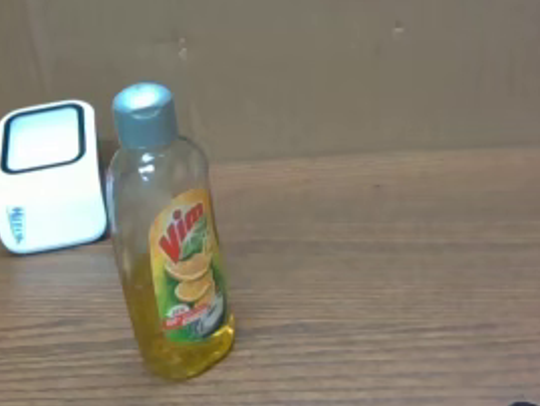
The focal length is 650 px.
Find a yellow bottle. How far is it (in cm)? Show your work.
Location: (157, 177)
Opposite edges: (112, 240), (213, 222)
Apparent size = √((213 − 112)² + (240 − 222)²) = 103 px
Physical size ≈ 5.5 cm
Depth = focal length × physical size ÷ apparent size = 650 × 5.5 ÷ 103 = 34.7 cm
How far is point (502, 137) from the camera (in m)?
0.57
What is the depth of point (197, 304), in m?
0.35
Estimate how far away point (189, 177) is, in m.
0.34
